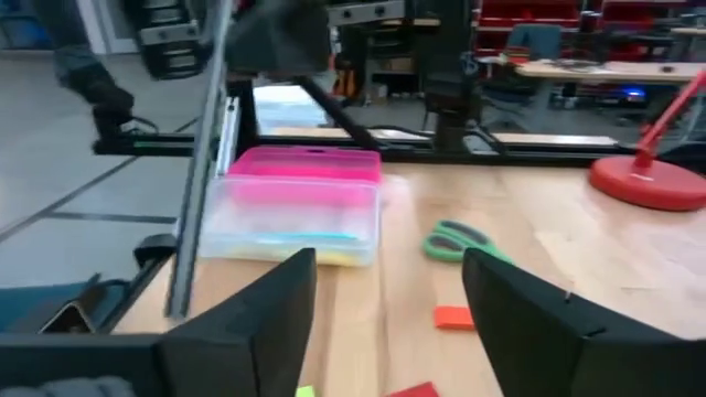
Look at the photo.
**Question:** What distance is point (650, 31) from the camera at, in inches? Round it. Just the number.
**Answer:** 135

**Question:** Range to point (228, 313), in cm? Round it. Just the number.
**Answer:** 7

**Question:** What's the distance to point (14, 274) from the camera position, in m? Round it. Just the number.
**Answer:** 1.54

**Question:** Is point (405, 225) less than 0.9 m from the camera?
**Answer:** Yep

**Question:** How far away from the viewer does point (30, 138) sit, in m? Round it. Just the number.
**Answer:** 3.05

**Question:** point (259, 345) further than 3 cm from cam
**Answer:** Yep

